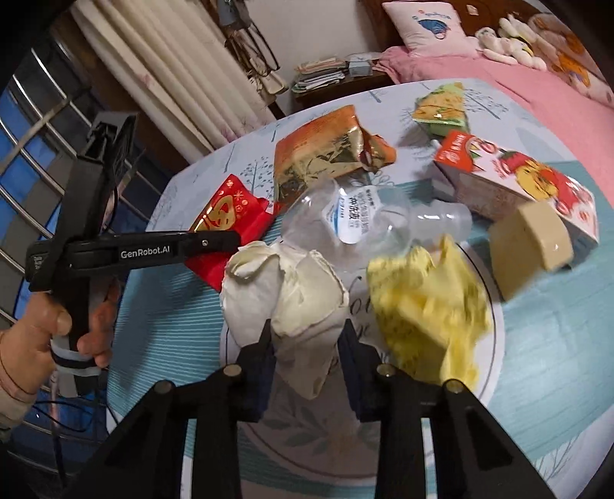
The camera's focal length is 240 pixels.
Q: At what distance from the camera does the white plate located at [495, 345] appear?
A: 9.9 cm.
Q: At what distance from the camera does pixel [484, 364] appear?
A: 9.7 cm.
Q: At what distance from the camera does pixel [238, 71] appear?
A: 62.8 cm.
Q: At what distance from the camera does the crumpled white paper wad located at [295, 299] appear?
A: 10.6 cm.
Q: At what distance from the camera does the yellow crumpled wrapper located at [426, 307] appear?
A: 8.4 cm.
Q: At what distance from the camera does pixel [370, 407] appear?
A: 6.4 cm.
